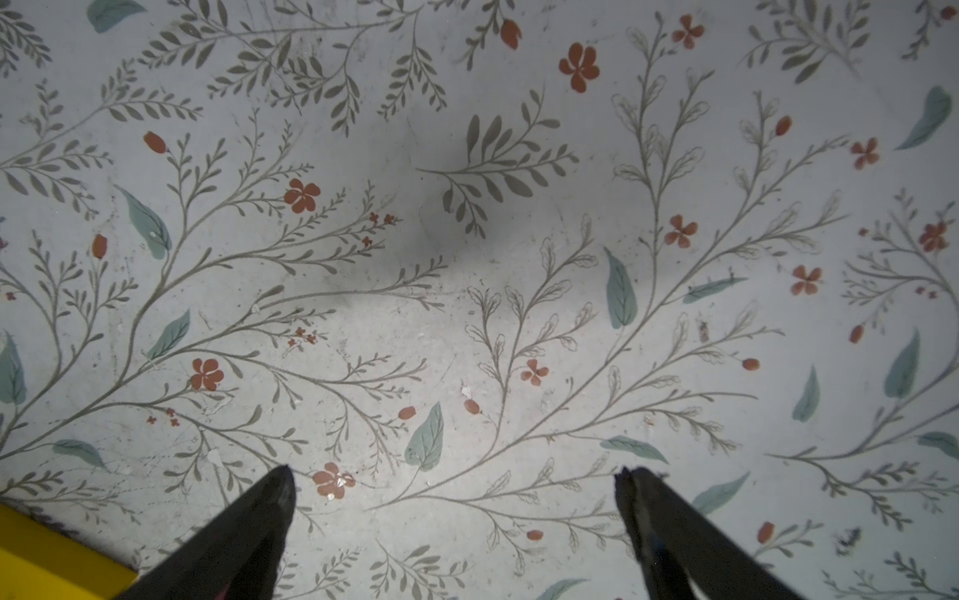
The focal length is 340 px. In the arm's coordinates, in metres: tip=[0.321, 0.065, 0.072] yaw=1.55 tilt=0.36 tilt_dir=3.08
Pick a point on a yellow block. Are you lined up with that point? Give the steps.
Yellow block: pixel (68, 567)
Going straight down, the gripper lands at: (466, 395)
Error right in the picture ≈ -0.183 m
Error up in the picture ≈ -0.074 m
Picture right, in the arm's axes = (cos(yaw), sin(yaw)) = (cos(1.55), sin(1.55)) = (0.021, 1.000)
Picture up, in the arm's axes = (-sin(yaw), cos(yaw)) = (-1.000, 0.021)
Move = error right · picture right + error up · picture up = -0.183 · (0.021, 1.000) + (-0.074) · (-1.000, 0.021) = (0.070, -0.185) m
New position = tip + move = (0.321, 0.065) + (0.070, -0.185) = (0.391, -0.120) m
Length of the move = √(0.070² + (-0.185)²) = 0.198 m
Lined up (within 0.02 m)? 0.198 ≥ 0.02, so no
